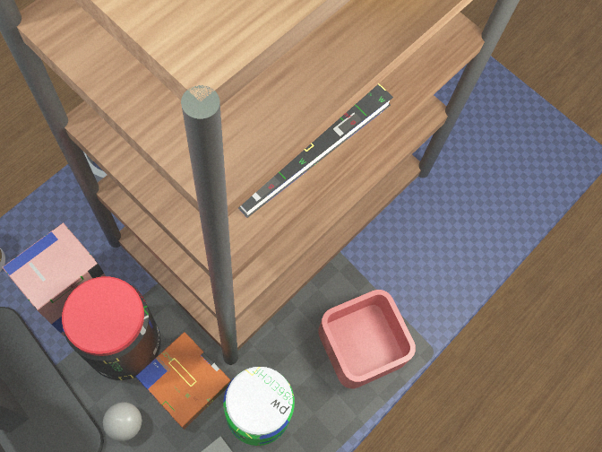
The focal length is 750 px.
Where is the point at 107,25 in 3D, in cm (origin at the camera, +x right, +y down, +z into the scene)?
(-9.6, -9.9, 37.1)

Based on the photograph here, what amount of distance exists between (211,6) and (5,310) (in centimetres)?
64.7

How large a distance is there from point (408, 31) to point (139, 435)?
565 mm

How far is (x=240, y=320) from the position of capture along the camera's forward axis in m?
0.90

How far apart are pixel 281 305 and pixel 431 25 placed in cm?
45.6

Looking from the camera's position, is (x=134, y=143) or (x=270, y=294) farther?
(x=270, y=294)

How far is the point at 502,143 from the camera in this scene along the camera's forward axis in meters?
1.04

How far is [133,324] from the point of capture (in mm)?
764

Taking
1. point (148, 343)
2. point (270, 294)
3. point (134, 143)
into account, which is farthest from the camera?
point (270, 294)

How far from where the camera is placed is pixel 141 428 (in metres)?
0.87

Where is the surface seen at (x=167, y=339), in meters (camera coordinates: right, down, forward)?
(-0.162, 0.137, 0.905)

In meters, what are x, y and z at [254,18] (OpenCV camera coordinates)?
(-0.023, -0.102, 0.366)

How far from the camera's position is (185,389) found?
33.82 inches

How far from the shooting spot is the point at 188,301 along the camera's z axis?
0.91 metres

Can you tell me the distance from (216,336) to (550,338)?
1.10 m

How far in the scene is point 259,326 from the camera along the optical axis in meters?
0.90

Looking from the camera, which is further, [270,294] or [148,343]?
[270,294]

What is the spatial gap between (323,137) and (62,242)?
13.18 inches

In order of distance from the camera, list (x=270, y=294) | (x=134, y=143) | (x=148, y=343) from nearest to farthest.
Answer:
(x=134, y=143) → (x=148, y=343) → (x=270, y=294)

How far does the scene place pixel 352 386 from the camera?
88.1 centimetres

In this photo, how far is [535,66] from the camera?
2.01m

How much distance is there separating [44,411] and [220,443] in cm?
20.5
